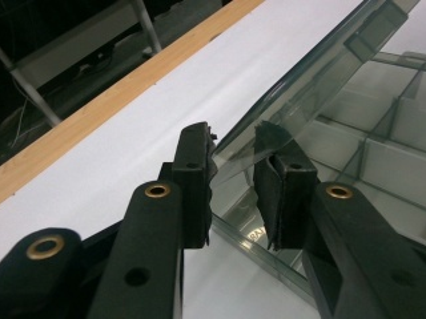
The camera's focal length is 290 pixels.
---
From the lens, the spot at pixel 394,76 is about 23.7 cm away.
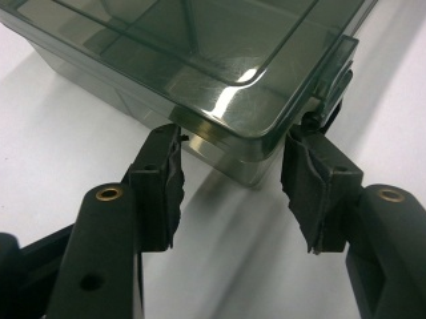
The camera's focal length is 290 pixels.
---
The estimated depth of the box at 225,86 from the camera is 8.4 cm.
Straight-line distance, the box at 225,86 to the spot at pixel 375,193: 4.8 cm.
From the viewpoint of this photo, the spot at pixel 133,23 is 10.2 cm away.
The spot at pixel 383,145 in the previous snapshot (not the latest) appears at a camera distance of 17.4 cm.
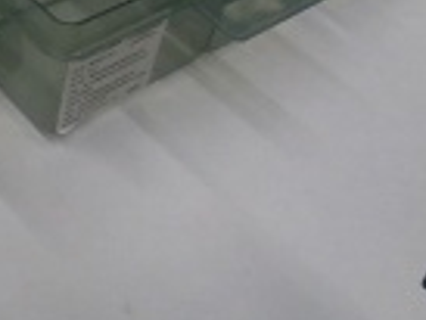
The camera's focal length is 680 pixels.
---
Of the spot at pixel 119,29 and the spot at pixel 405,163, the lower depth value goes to the spot at pixel 119,29.
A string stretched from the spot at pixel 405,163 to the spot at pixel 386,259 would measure 3.8 cm.
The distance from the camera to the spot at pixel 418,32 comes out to 26.5 cm.
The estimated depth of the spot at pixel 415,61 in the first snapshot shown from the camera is 22.3 cm.
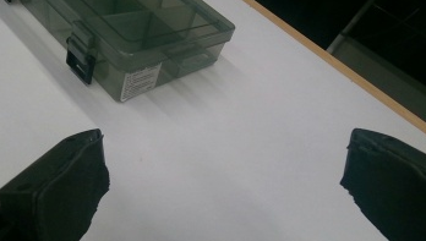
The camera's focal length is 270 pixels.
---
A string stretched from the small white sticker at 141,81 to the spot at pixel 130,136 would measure 4.3 cm.
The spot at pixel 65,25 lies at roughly 19.7 cm from the camera.
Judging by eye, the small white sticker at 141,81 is 19.9 cm from the camera.
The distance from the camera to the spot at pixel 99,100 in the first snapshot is 41.6 cm.
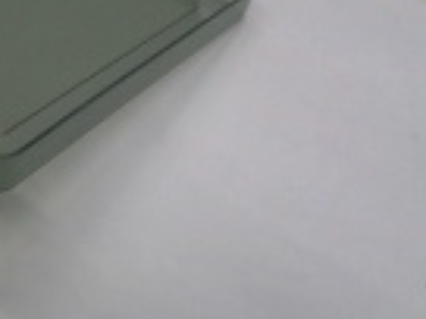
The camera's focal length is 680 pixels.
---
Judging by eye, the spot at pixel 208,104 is 21.9 cm from the camera.
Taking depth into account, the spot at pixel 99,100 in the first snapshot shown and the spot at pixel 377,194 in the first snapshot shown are 36.9 cm apart.
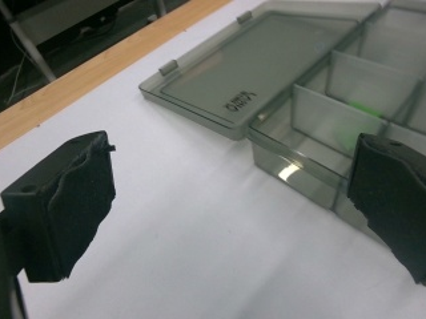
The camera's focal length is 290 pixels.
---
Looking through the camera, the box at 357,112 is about 17.3 cm away.
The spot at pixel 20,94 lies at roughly 155.4 cm from the camera.
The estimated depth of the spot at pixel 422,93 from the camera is 18.6 cm.
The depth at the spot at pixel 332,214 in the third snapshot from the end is 21.2 cm.
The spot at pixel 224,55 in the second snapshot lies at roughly 9.0 cm from the camera.
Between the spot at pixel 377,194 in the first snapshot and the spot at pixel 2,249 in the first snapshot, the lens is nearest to the spot at pixel 377,194 in the first snapshot.
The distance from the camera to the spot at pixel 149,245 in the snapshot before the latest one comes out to 18.1 cm.
